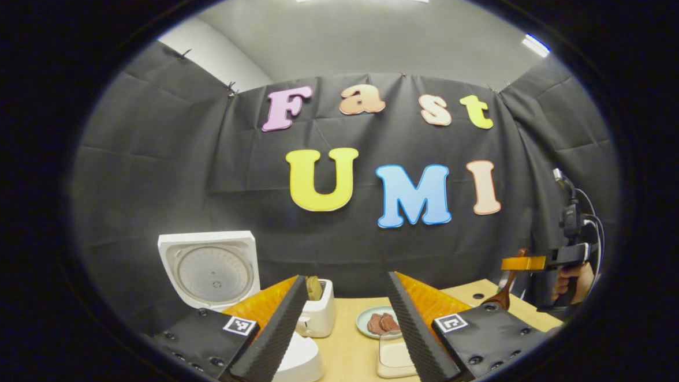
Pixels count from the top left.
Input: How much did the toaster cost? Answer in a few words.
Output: Can't tell from the photo.
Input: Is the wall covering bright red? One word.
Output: No
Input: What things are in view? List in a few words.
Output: Colourful letters, black curtain, gripper jaws, open lid, toaster, plate, table, a hand.
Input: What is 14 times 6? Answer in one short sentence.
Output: 14 times 6 is 84.
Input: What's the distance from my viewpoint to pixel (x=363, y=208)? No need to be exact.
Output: ~83 cm
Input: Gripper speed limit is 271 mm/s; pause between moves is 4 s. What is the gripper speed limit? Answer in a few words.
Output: 271 mm/s
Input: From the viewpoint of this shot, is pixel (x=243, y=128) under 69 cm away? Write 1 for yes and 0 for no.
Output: 0
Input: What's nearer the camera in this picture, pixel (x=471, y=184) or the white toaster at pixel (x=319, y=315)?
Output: the white toaster at pixel (x=319, y=315)
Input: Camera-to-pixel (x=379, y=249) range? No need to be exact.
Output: ~79 cm
